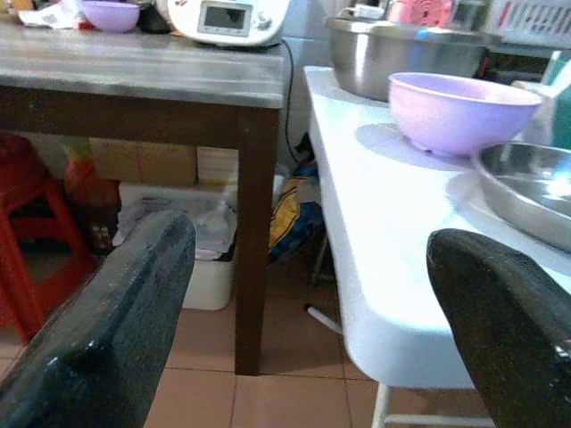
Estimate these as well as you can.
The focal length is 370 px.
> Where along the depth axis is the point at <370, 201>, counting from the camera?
approximately 272 mm
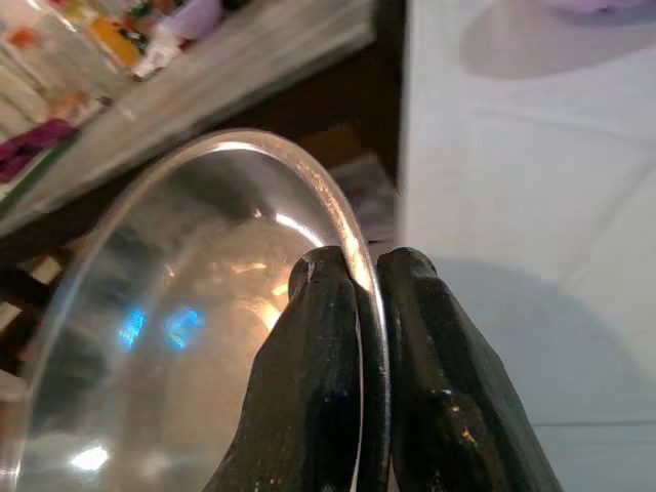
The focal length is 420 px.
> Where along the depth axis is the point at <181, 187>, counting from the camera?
approximately 165 mm
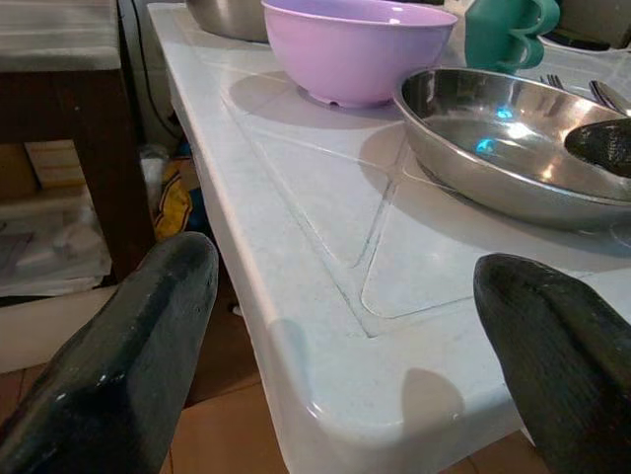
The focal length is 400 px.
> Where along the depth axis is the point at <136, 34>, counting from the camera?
approximately 929 mm
